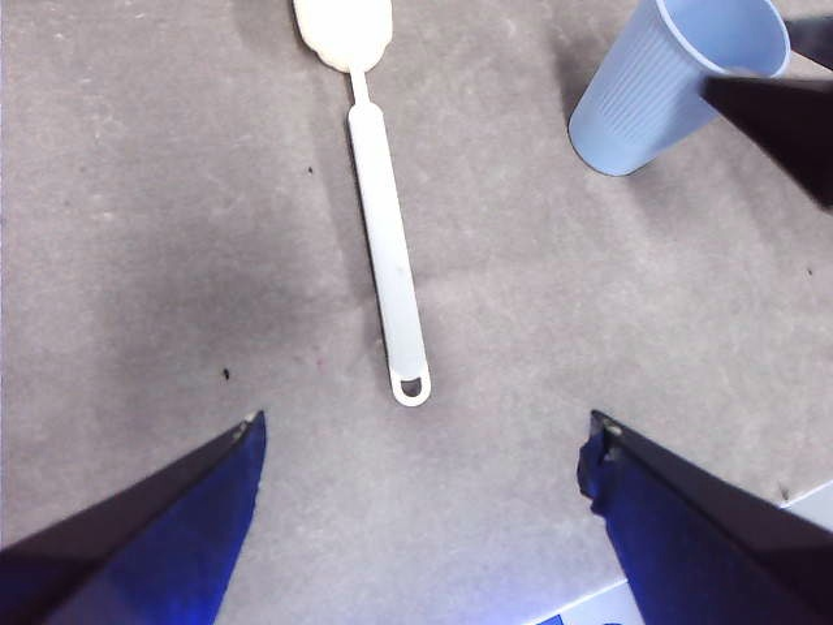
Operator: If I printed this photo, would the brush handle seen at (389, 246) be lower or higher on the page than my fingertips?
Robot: The brush handle seen at (389, 246) is higher in the photo.
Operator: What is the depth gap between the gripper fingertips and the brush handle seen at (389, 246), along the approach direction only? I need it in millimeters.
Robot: The brush handle seen at (389, 246) is 186 millimeters ahead.
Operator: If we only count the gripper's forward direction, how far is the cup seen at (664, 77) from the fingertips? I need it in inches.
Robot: 8.5 inches from the fingertips.
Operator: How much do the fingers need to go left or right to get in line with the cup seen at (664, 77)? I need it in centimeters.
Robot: Close to 12.3 centimeters right.
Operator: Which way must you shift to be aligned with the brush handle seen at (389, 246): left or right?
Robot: Left, I think.
